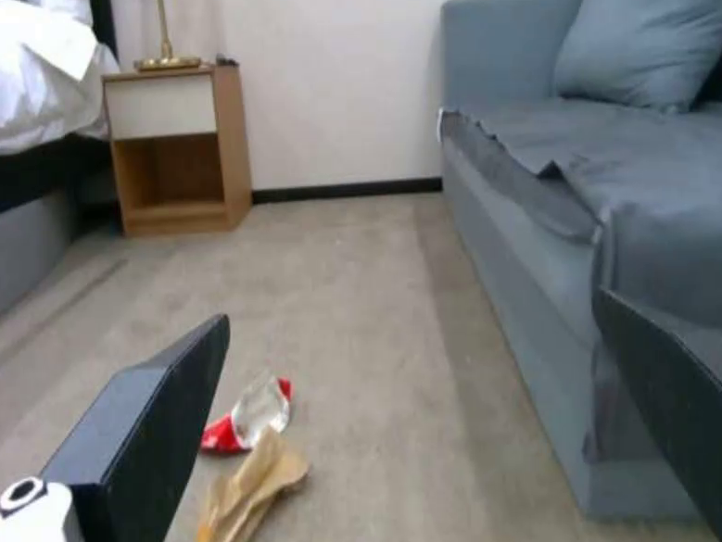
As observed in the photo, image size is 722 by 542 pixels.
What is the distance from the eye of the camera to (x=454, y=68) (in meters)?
1.716

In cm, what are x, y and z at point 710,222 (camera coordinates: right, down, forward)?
(33.6, -3.5, 42.4)

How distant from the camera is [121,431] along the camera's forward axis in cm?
8.0

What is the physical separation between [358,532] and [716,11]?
1172mm

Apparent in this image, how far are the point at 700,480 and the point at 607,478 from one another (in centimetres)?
52.4

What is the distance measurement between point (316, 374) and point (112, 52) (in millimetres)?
1536

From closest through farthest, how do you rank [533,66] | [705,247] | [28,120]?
1. [705,247]
2. [28,120]
3. [533,66]

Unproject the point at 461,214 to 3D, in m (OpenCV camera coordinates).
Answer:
(0.271, -0.114, 1.226)

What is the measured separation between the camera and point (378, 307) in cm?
112.1

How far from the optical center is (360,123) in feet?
6.350

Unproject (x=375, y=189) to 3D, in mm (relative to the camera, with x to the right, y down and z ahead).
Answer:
(68, -267, 2005)

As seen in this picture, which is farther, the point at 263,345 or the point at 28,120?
the point at 28,120

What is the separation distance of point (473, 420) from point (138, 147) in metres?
1.573

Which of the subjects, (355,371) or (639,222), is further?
(355,371)

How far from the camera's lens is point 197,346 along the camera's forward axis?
10.6 centimetres

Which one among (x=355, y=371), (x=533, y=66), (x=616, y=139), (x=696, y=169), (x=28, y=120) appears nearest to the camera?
(x=696, y=169)

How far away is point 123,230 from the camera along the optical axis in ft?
5.927

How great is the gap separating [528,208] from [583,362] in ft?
0.683

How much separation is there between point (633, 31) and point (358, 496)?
1.131 meters

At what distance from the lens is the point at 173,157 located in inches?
75.80

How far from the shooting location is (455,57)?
170.9 centimetres

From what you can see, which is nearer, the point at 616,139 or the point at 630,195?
the point at 630,195

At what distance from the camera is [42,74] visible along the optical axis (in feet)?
4.335
